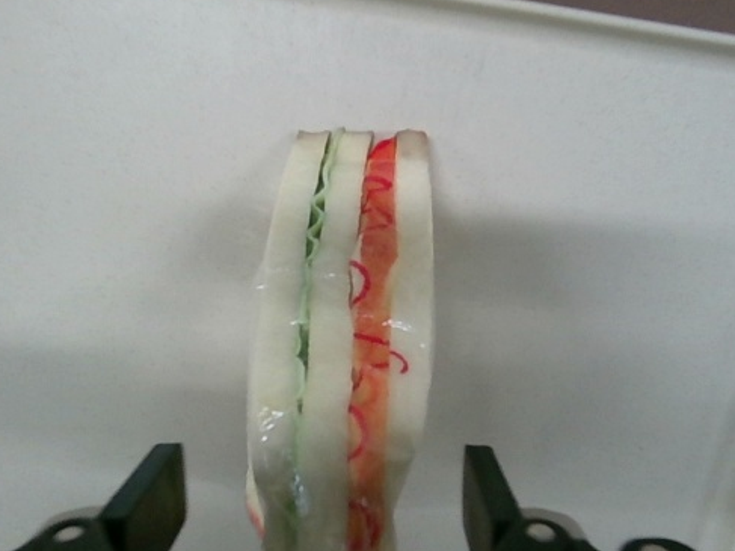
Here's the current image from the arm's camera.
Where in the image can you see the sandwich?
(344, 358)

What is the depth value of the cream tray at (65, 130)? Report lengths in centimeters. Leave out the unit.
20.5

